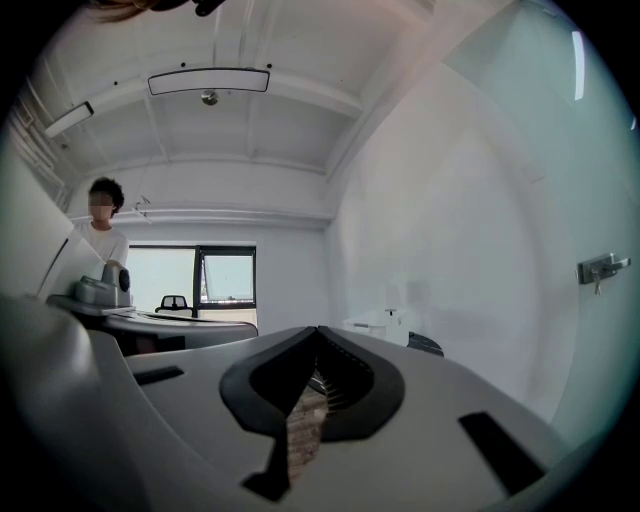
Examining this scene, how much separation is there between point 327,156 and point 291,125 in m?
0.831

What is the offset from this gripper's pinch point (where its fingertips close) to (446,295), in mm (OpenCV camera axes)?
(736, 190, 610)

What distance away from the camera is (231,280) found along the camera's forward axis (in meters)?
2.023

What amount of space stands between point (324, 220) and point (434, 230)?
4.850ft

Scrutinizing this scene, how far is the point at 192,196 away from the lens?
165.7 centimetres

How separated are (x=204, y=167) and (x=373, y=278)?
279.3 centimetres

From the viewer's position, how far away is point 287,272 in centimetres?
205.8

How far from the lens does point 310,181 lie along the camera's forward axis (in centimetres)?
241.9

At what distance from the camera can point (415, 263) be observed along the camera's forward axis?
3.046 feet

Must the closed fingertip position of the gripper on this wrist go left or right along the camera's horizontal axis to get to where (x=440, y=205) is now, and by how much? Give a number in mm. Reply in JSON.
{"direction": "right", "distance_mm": 719}

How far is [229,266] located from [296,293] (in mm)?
1085

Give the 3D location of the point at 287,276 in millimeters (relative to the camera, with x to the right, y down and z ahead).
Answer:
(-467, 314, 2045)

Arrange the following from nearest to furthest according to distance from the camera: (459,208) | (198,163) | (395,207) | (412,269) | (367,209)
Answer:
(459,208) → (412,269) → (395,207) → (367,209) → (198,163)

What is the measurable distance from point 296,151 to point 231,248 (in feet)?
6.126

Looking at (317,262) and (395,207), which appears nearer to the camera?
(395,207)

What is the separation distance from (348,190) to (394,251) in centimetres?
96.2

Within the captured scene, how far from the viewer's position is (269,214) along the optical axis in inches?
68.64

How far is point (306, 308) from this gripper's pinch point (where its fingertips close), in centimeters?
207.4

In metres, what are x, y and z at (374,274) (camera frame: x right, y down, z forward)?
(0.480, 0.187, 1.314)

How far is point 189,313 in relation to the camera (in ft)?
5.035

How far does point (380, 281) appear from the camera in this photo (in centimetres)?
124.0

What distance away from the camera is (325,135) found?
6.471 ft

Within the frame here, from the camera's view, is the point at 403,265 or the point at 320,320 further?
the point at 320,320

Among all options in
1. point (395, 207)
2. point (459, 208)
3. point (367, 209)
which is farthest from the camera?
point (367, 209)

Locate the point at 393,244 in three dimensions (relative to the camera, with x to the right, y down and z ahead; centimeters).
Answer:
(56.3, -7.3, 111.2)

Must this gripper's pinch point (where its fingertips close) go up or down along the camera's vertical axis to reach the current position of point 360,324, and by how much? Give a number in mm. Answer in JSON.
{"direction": "down", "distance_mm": 287}

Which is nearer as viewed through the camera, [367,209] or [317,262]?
[367,209]
